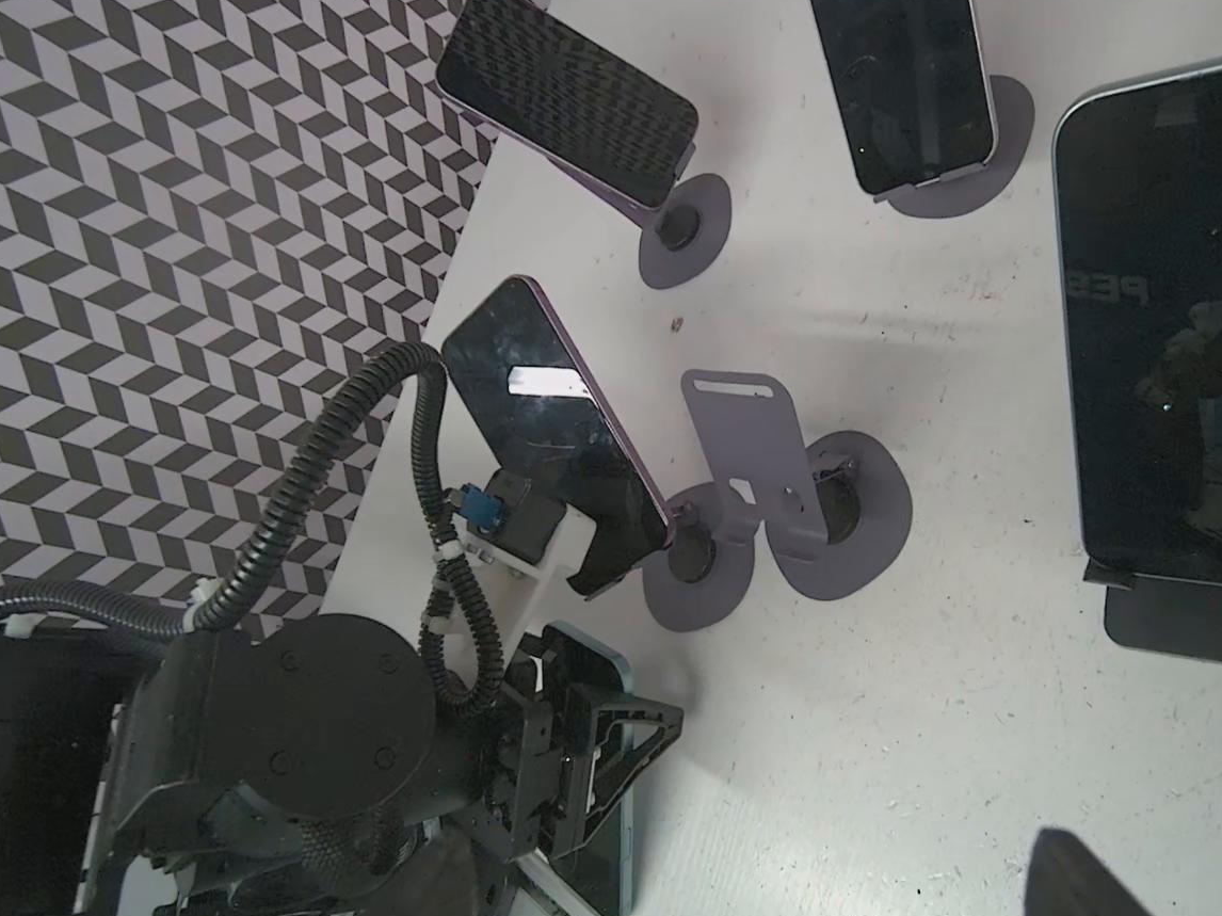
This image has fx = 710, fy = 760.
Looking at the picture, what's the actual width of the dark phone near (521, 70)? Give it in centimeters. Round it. ~7cm
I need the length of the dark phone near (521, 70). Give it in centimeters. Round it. ~15cm
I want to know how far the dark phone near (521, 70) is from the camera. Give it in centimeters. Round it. ~43cm
